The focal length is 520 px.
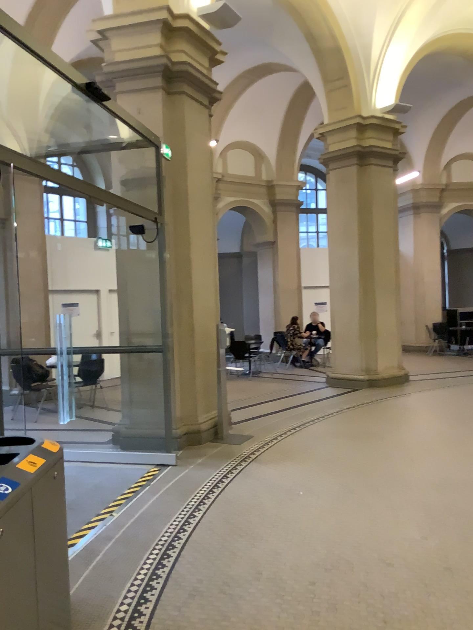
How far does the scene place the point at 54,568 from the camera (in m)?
1.93

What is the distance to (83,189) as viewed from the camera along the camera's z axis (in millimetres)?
3893

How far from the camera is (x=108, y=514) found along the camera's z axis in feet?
12.8

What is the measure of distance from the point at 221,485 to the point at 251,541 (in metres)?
1.10

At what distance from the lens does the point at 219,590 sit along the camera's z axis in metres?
2.84

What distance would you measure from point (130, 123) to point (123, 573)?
3.60 meters

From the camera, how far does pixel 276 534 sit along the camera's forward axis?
3.49 m

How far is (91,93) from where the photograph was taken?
13.0 feet

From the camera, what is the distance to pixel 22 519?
1.74m

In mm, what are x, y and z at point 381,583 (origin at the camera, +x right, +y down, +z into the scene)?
(791, 1481, 2865)

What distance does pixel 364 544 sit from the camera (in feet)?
10.9

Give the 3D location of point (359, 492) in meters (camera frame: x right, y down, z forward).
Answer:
(0.98, 1.44, 4.20)

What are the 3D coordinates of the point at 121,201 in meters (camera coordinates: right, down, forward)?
(-1.01, -0.96, 4.50)

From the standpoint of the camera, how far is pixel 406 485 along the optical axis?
4.34 m
